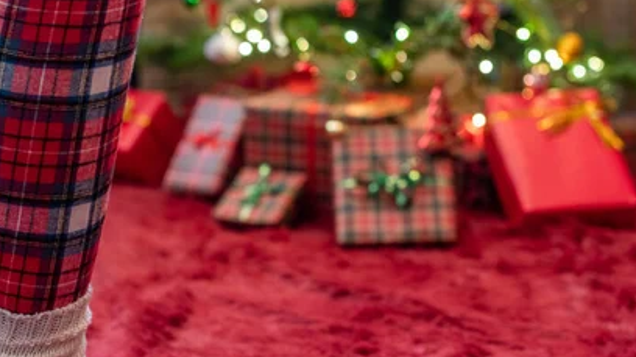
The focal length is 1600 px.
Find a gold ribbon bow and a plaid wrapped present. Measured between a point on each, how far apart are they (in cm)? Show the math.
Gold ribbon bow: at (568, 119), depth ~ 243.3 cm
Plaid wrapped present: at (306, 131), depth ~ 254.1 cm
Offset across the image ~ 39.4 cm
Depth offset = 254.1 - 243.3 = 10.8 cm
Total distance = sqrt(offset across the image**2 + depth offset**2) = sqrt(39.4**2 + 10.8**2) = 40.9 cm
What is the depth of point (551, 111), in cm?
245.2
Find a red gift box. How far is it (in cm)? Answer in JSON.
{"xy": [557, 156], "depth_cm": 241.1}
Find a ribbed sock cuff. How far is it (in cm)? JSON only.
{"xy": [22, 323], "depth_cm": 156.1}
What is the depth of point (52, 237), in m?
1.535
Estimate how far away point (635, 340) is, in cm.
196.5
